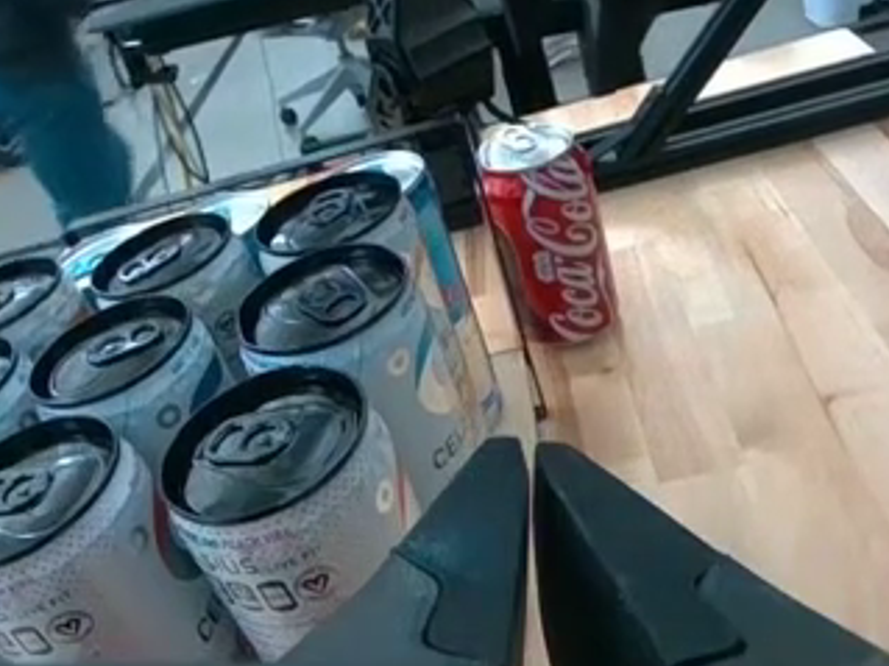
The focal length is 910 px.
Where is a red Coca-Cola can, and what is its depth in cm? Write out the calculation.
Position in the image: (539, 190)
Opposite edges: (527, 126), (568, 340)
Size in pixels = sqrt((568 - 527)^2 + (340 - 126)^2) = 218 px
Physical size: about 12.5 cm
Distance from the camera = focal length * physical size / size in pixels = 910 * 12.5 / 218 = 52.2 cm
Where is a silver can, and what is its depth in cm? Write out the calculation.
Position in the image: (285, 491)
Opposite edges: (197, 562), (386, 433)
Size in pixels = sqrt((386 - 197)^2 + (562 - 433)^2) = 229 px
Physical size: about 5.3 cm
Distance from the camera = focal length * physical size / size in pixels = 910 * 5.3 / 229 = 21.1 cm
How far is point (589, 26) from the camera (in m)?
0.41
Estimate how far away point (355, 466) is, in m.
0.21
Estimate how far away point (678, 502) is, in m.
0.43
